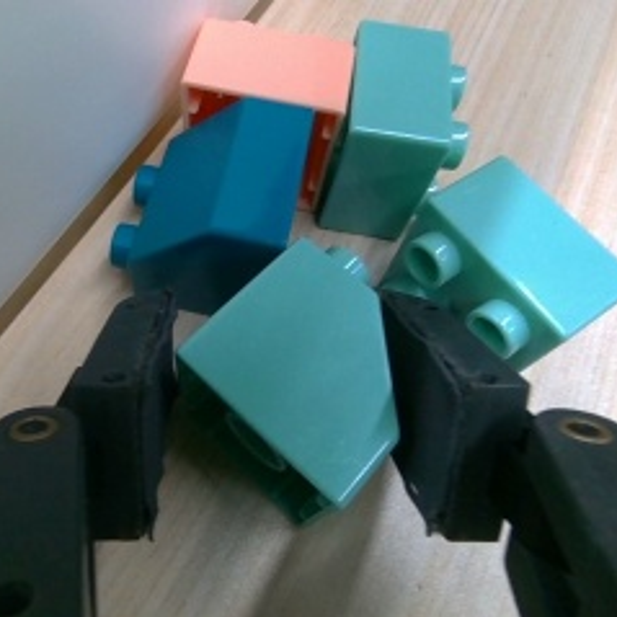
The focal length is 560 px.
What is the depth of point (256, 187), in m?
0.095
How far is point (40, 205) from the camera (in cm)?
10.3
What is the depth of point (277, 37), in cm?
11.4
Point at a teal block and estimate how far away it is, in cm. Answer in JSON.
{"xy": [290, 375], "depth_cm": 8.2}
